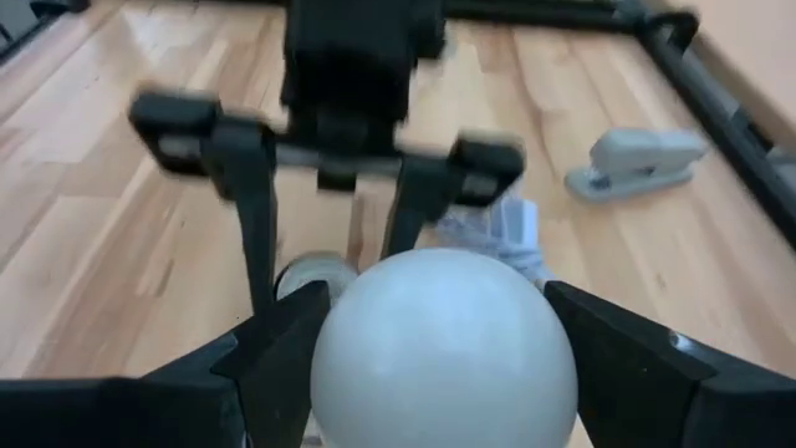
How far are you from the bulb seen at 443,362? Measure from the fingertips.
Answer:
The fingertips are 1.4 inches from the bulb seen at 443,362.
